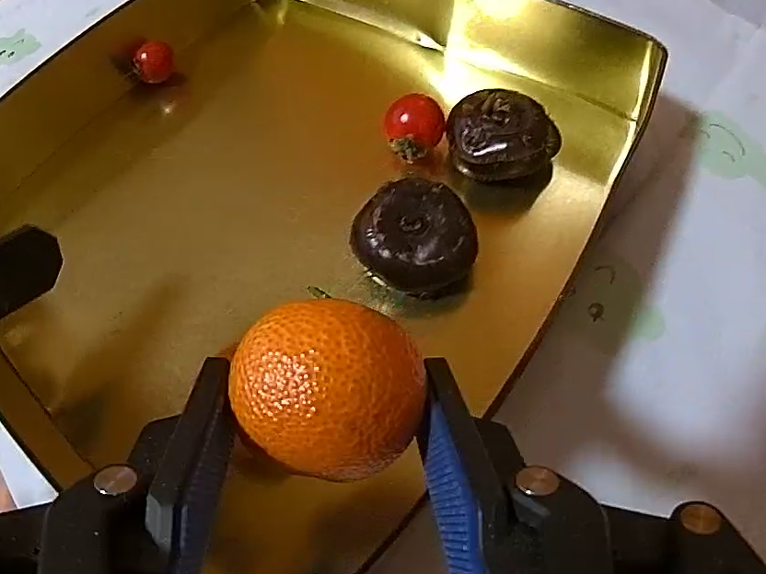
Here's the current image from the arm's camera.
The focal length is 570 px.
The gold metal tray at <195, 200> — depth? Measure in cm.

About 26.4 cm.

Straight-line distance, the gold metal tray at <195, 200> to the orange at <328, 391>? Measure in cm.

That's roughly 18.5 cm.

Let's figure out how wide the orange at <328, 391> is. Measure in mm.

About 37 mm across.

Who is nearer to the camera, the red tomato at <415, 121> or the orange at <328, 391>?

The orange is closer.

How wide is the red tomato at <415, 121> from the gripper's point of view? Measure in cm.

The red tomato at <415, 121>: about 2.7 cm.

